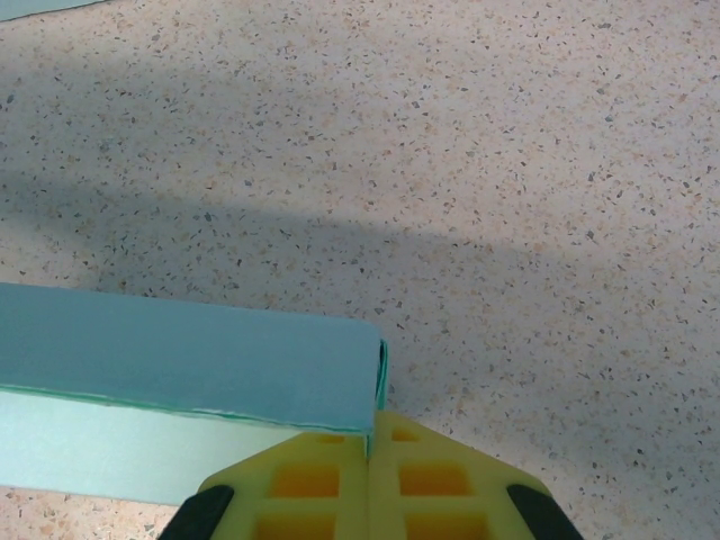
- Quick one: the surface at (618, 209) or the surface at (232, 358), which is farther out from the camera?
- the surface at (618, 209)
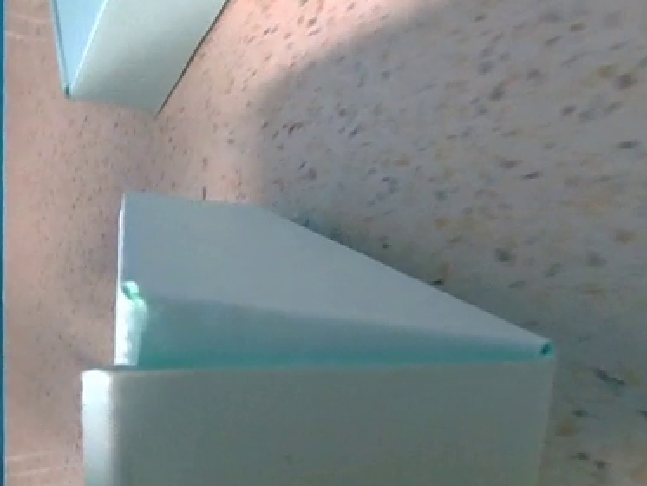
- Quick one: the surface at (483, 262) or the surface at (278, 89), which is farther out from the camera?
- the surface at (278, 89)
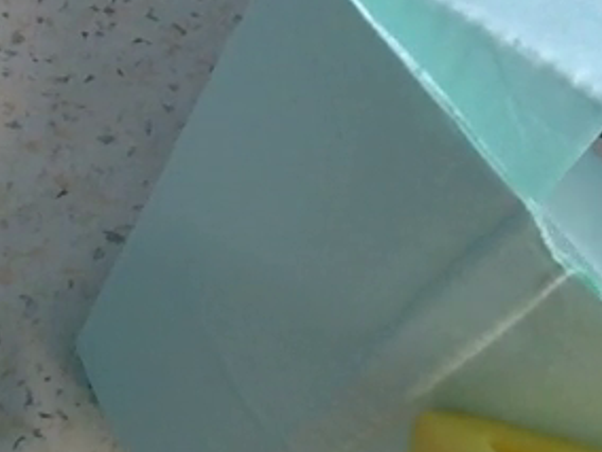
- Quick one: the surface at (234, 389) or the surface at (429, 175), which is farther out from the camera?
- the surface at (234, 389)
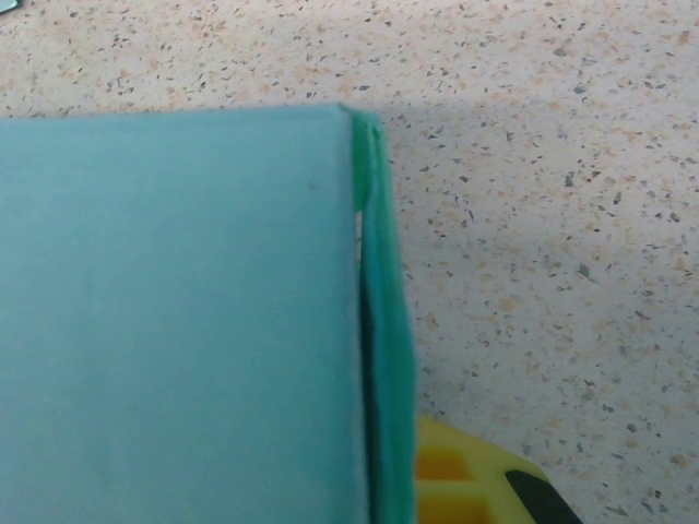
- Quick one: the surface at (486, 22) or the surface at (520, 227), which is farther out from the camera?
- the surface at (486, 22)
